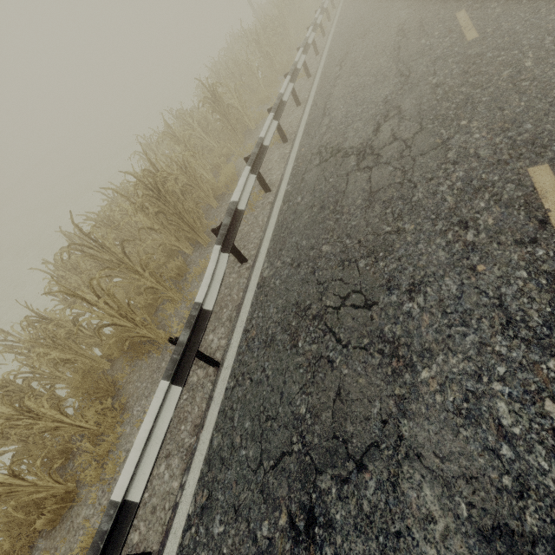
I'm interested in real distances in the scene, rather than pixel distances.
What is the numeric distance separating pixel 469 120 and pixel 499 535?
4.73 m

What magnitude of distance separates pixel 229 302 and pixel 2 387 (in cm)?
449

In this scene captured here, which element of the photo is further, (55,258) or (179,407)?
(55,258)

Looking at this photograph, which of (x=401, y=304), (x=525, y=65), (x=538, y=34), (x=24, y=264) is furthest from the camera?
(x=24, y=264)

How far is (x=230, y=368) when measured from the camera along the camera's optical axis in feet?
12.0

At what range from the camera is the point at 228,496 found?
2.71 m

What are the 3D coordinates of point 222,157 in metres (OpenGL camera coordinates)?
(-1.64, 3.59, -8.29)

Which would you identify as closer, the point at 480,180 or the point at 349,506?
the point at 349,506

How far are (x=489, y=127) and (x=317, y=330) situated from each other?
11.9ft

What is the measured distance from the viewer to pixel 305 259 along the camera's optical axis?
409 centimetres

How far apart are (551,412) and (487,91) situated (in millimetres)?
4582

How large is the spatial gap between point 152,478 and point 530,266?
187 inches

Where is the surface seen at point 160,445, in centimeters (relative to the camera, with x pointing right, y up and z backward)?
(-116, -167, -277)

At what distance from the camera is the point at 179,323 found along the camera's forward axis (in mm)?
4824

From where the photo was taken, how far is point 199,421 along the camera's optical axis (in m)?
3.55

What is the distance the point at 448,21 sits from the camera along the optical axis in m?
6.25

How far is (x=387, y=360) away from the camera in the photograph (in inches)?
105

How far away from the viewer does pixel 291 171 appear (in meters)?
5.95

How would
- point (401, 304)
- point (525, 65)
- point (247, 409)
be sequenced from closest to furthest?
point (401, 304)
point (247, 409)
point (525, 65)

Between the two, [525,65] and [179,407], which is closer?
[179,407]

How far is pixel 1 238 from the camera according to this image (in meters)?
28.3

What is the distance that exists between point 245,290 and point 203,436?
2.07m

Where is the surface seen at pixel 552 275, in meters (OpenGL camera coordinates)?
(2.38, 0.02, -2.40)
